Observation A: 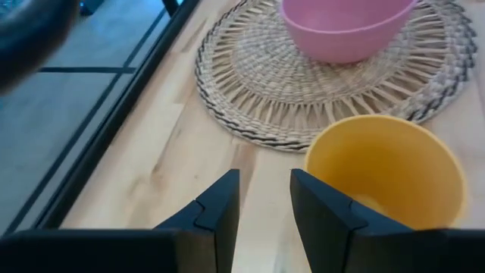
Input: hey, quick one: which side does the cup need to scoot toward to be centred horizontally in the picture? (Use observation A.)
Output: left
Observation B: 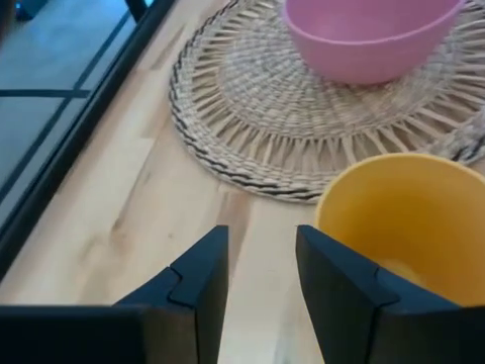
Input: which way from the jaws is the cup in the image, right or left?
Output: right
